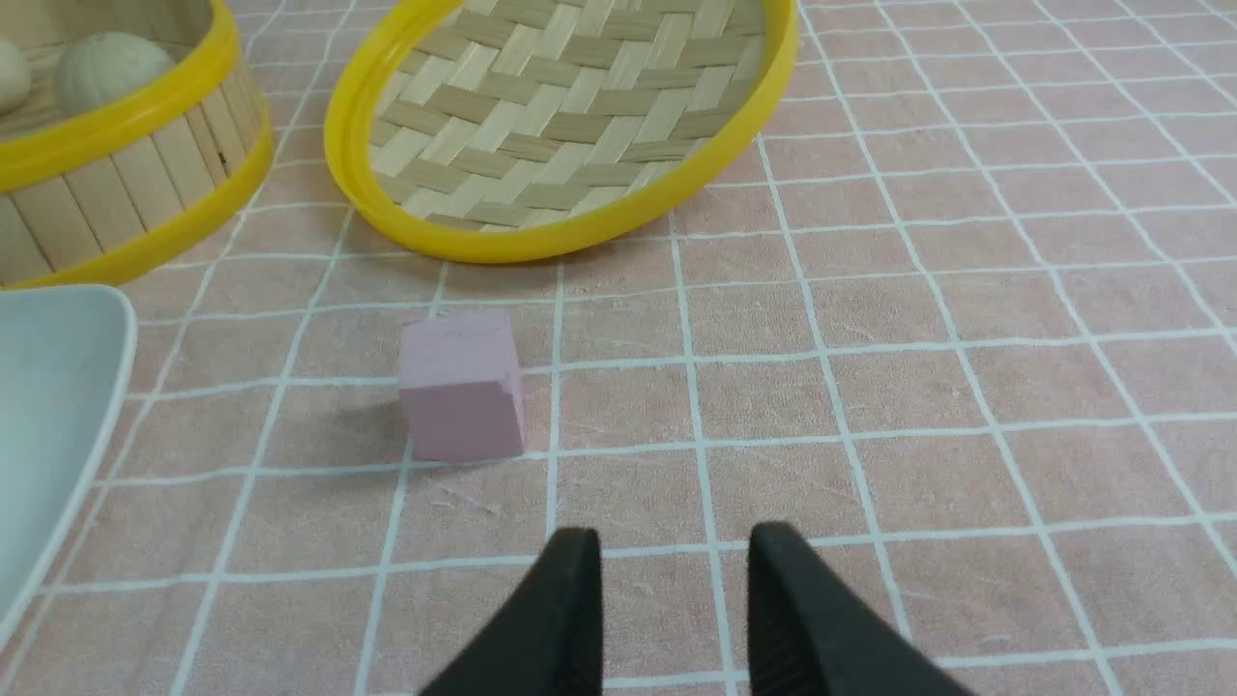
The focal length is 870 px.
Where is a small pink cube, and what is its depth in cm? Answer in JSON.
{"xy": [461, 390], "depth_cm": 26.6}
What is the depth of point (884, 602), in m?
0.242
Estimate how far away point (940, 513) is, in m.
0.262
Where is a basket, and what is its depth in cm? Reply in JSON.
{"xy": [534, 117], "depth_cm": 41.9}
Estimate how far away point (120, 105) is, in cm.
34.4
